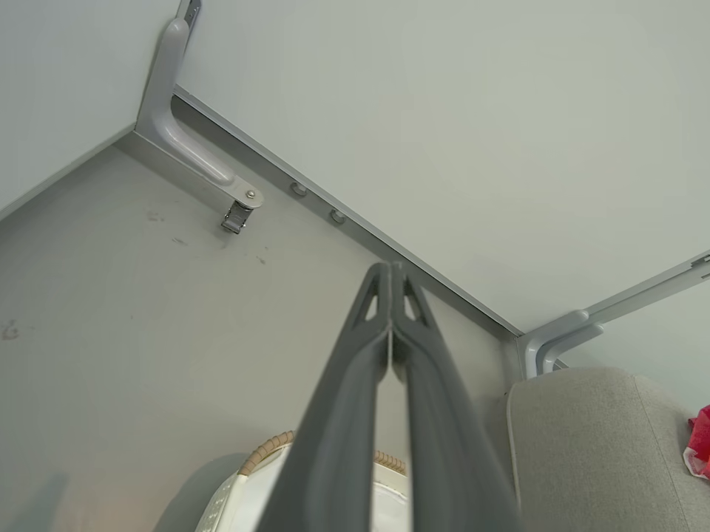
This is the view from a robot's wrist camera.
Depth of the point at column 550, row 49 from the viewer in m? -> 0.472 meters.
i need the depth for the point at column 135, row 433
Give it in m. -> 0.433 meters.
When you look at this picture and think about how far things are from the camera, which would you say is nearer, the point at column 279, row 353 or the point at column 254, row 458? -> The point at column 254, row 458.
Does the point at column 541, row 216 fall at a range of less than 2 meters from the camera? -> Yes.
